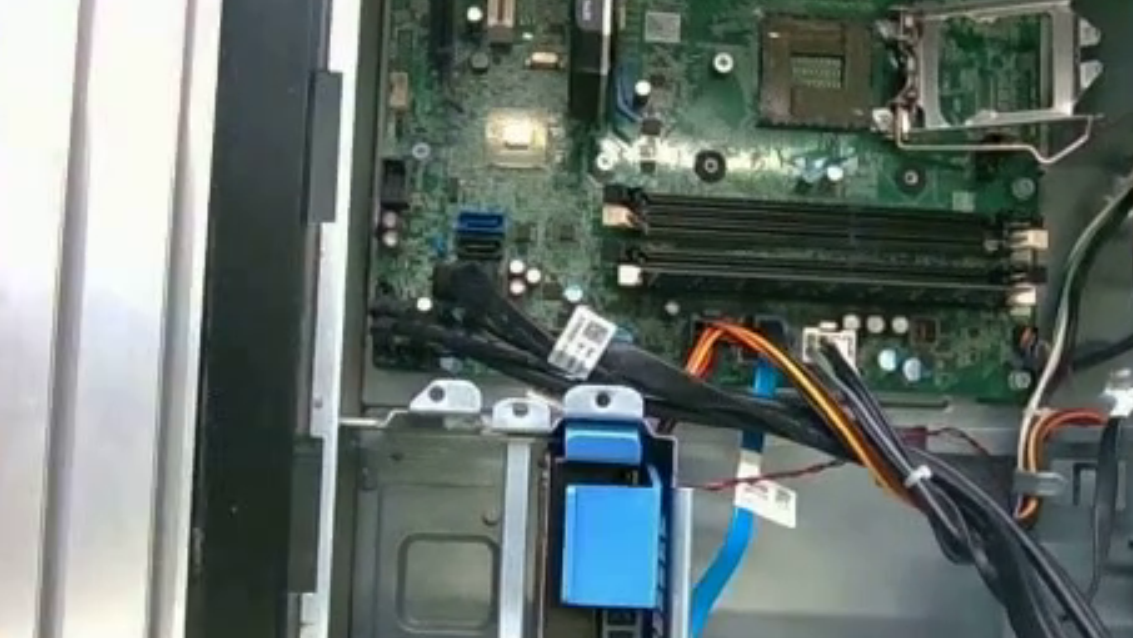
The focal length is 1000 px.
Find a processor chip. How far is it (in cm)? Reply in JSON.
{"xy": [816, 81], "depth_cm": 36.6}
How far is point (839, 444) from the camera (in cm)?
31.3
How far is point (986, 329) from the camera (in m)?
0.368
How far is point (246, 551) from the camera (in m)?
0.195
